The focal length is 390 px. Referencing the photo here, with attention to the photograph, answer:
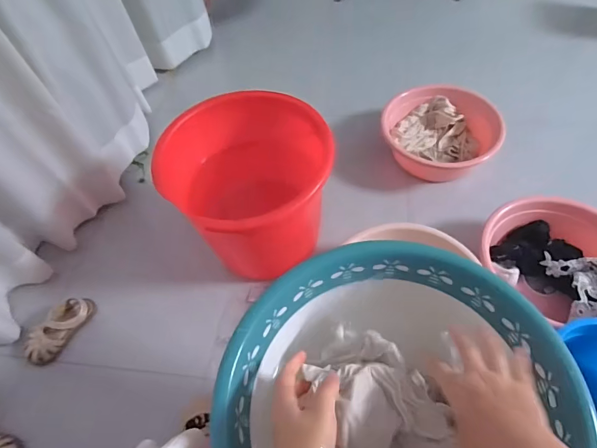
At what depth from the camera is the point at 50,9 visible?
0.851 m

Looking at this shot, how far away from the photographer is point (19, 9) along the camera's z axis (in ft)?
2.543

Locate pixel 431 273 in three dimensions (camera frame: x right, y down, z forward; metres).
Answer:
(0.170, 0.062, 0.487)

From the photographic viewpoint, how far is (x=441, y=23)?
173.1cm

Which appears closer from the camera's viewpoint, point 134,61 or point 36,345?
point 36,345

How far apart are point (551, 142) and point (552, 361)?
5.039ft

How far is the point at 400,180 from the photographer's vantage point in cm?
103.6

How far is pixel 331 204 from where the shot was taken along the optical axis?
922 millimetres

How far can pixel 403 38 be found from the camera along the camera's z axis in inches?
70.89

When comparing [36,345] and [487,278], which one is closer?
[487,278]

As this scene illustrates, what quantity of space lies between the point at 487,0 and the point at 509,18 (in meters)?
0.120

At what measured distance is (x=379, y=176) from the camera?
1046 mm

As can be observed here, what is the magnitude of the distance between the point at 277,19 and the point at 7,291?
1.515 meters

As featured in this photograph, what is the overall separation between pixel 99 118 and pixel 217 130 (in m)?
0.378

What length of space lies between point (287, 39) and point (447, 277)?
1.655 meters

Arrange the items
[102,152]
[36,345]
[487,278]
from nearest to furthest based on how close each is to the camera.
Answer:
1. [487,278]
2. [36,345]
3. [102,152]

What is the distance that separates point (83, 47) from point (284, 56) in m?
1.093

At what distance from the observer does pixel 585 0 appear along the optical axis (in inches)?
56.19

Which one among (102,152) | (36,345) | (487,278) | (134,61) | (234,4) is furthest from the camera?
(234,4)

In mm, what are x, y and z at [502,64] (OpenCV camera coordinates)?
(905, -706, 1678)

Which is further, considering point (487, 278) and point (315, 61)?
point (315, 61)

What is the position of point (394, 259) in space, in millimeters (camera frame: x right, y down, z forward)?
(124, 45, 495)

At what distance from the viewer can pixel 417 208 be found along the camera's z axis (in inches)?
41.37
